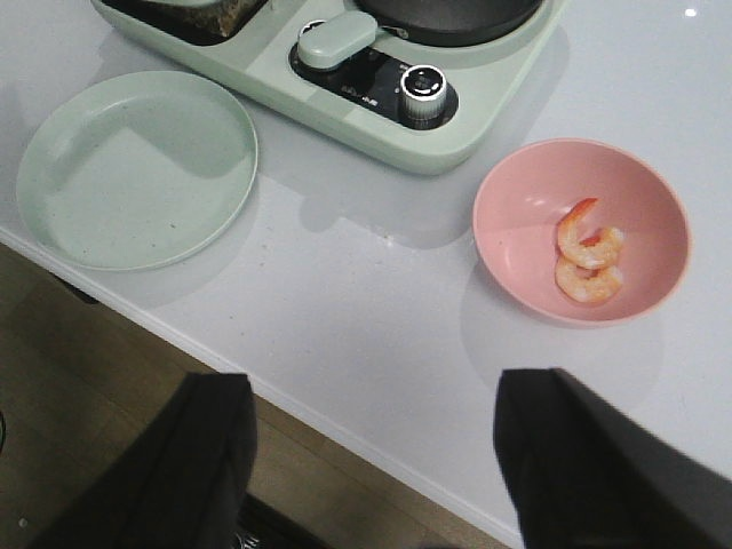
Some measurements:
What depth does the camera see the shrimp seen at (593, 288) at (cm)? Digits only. 38.4
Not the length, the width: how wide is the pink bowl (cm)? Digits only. 13.2
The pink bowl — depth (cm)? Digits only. 40.3
